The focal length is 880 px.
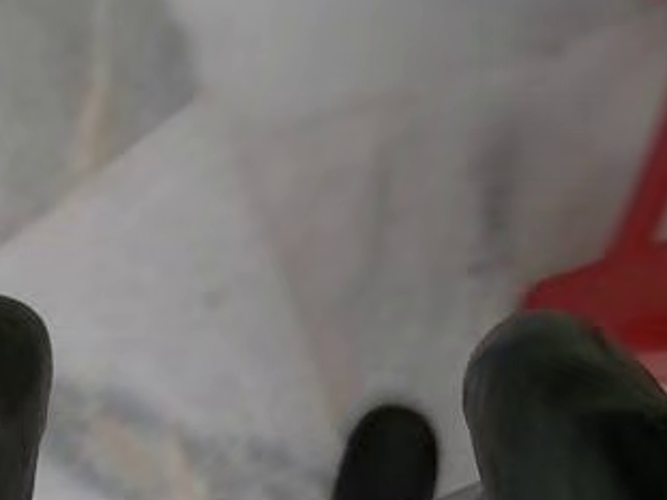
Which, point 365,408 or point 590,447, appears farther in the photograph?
point 365,408

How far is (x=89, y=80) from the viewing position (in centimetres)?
64.9

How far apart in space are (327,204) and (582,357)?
565 mm

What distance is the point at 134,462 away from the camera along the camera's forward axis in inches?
24.32

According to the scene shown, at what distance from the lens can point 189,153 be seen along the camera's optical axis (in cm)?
64.8

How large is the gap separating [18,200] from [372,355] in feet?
0.95

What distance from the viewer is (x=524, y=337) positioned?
0.326 feet

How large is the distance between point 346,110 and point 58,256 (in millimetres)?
241

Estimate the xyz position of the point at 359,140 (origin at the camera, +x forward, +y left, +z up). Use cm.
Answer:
(66.1, -1.6, 8.0)

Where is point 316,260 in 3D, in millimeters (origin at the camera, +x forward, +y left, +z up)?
(647, 15, -8)

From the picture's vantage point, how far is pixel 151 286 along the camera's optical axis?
24.97 inches

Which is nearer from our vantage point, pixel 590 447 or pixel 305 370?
pixel 590 447

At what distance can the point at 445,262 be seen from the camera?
656mm

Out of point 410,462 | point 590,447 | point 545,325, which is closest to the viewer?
point 590,447

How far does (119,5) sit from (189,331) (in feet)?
0.83

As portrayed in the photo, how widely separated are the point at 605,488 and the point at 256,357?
1.868 ft

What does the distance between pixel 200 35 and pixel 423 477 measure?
366mm

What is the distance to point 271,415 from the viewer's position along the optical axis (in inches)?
24.87

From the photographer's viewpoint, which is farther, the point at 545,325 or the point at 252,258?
the point at 252,258

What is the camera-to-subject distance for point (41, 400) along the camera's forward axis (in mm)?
96

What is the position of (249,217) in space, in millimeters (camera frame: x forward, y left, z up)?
(647, 64, 24)

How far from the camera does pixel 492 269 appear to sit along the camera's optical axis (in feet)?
2.16

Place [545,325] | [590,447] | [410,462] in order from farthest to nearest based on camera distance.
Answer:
1. [410,462]
2. [545,325]
3. [590,447]
